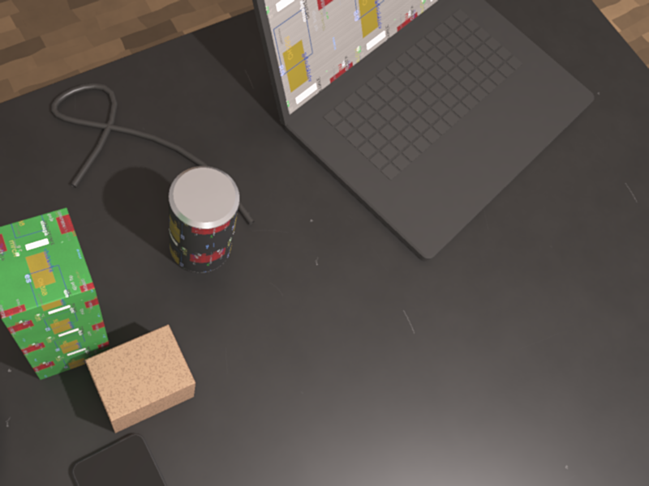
depth difference (the laptop @ (415, 104) farther than the box @ (141, 377)): 0.237 m
the can @ (202, 218) distance from viewpoint: 0.724 m
distance camera to point (371, 206): 0.888 m
straight-line distance the laptop @ (415, 104) to the box @ (141, 377): 0.470 m
farther target (point (112, 374), point (401, 141)): point (401, 141)
